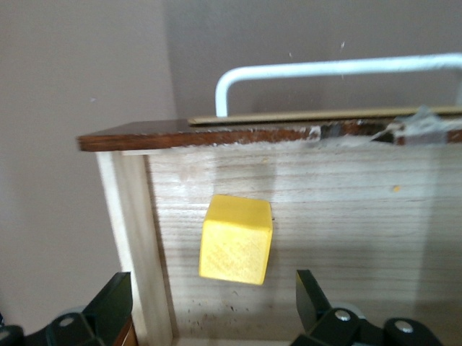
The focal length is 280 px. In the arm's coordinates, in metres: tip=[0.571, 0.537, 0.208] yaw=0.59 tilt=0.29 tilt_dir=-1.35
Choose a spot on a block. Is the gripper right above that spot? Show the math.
Block: pixel (235, 240)
Going straight down, the gripper lands at: (224, 231)
Offset right in the image ~ 0.008 m
Offset up in the image ~ -0.008 m
Image right, in the arm's axes = (cos(yaw), sin(yaw)) = (cos(0.59), sin(0.59)) = (0.831, 0.556)
Image up, in the arm's axes = (-sin(yaw), cos(yaw)) = (-0.556, 0.831)
Move = offset right * image right + offset up * image up = 0.008 * (0.831, 0.556) + (-0.008) * (-0.556, 0.831) = (0.011, -0.002) m
Target = tip + move = (0.571, 0.537) + (0.011, -0.002) = (0.582, 0.535) m
Distance to move = sqrt(0.011**2 + (-0.002)**2) = 0.011 m
Lined up (within 0.02 m)? 0.011 < 0.02, so yes
